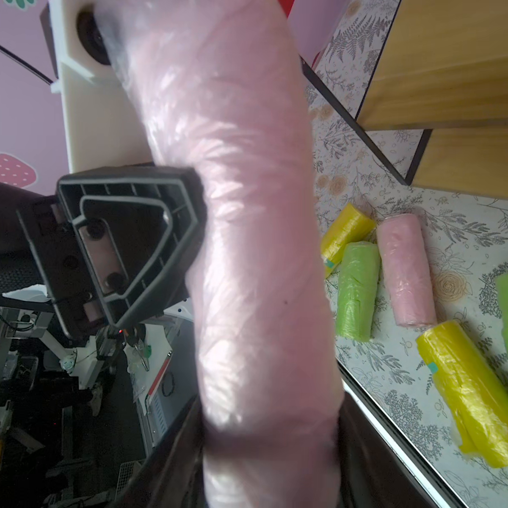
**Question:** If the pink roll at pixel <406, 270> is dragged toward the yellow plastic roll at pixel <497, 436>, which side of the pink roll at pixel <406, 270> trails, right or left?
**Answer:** left

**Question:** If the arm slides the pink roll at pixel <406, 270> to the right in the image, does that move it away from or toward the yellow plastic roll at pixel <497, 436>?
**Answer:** toward

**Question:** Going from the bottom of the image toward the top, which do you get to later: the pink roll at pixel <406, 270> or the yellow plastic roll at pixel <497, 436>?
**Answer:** the pink roll

